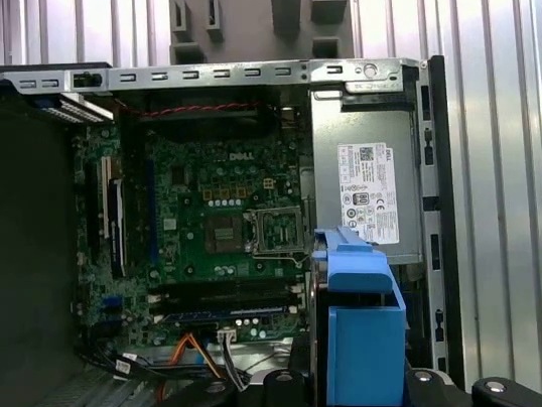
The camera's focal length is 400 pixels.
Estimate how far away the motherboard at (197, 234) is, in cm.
43.2
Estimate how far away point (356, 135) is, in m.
0.306
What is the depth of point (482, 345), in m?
0.471
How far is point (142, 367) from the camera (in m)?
0.362
